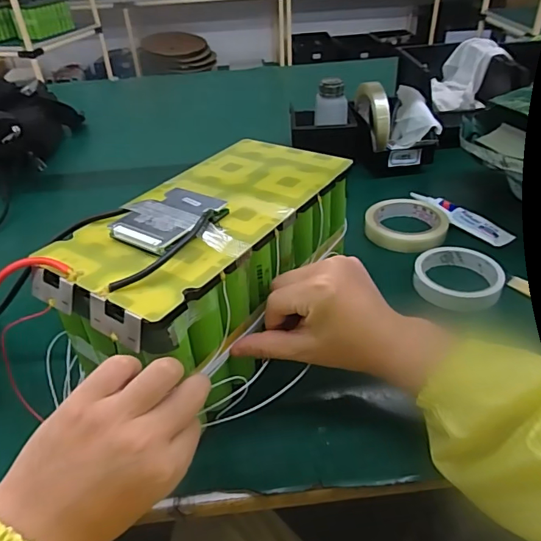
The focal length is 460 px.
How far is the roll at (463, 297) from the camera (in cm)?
50.4
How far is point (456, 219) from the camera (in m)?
0.602
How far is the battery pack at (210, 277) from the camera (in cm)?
40.6
